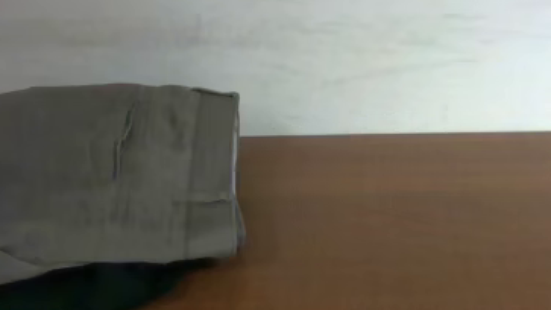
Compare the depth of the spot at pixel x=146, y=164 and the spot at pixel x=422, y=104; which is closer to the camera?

spot at pixel x=146, y=164

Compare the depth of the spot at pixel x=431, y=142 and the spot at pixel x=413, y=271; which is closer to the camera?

spot at pixel x=413, y=271

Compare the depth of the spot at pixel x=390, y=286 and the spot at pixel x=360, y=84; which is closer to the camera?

spot at pixel x=390, y=286

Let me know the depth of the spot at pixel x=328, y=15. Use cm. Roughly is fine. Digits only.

57

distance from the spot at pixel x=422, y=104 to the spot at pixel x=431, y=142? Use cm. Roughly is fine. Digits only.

5

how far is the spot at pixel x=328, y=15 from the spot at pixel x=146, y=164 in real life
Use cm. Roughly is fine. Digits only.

27

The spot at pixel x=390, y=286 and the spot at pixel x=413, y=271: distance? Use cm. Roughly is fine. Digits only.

3

